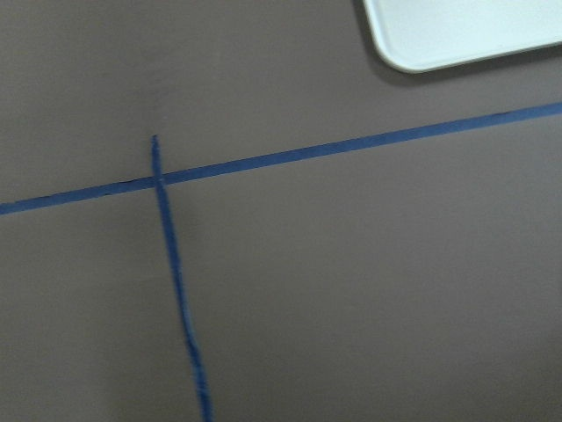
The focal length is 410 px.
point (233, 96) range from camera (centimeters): 36.2
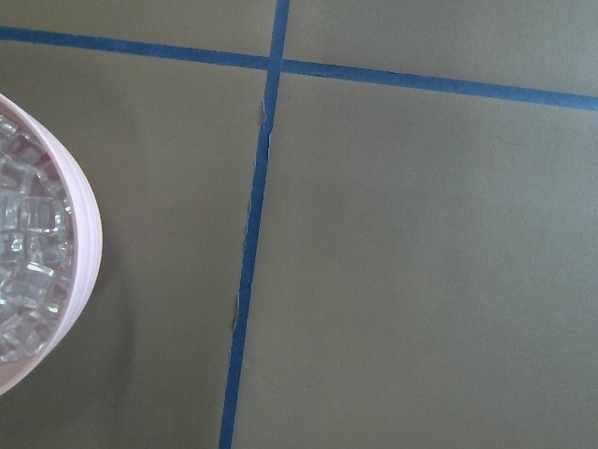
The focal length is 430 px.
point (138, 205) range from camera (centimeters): 33.4
